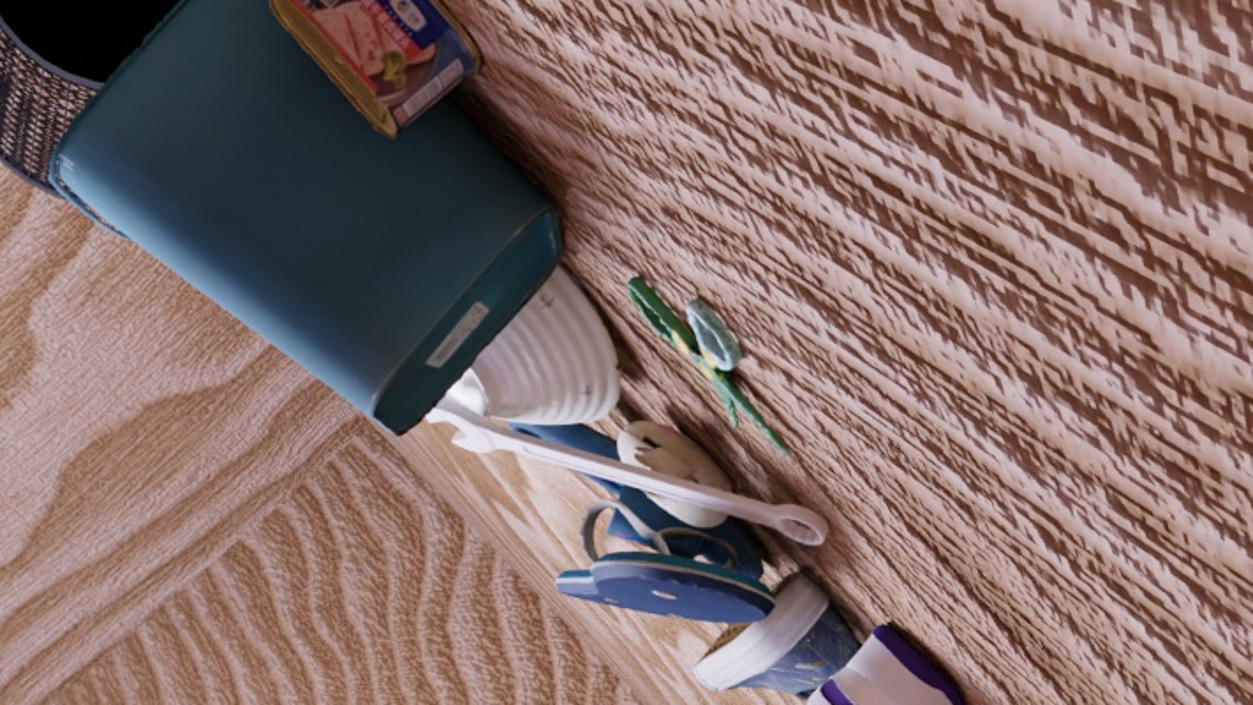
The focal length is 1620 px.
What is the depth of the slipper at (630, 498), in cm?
114.9
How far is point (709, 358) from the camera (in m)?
0.834
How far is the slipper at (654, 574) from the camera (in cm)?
105.7
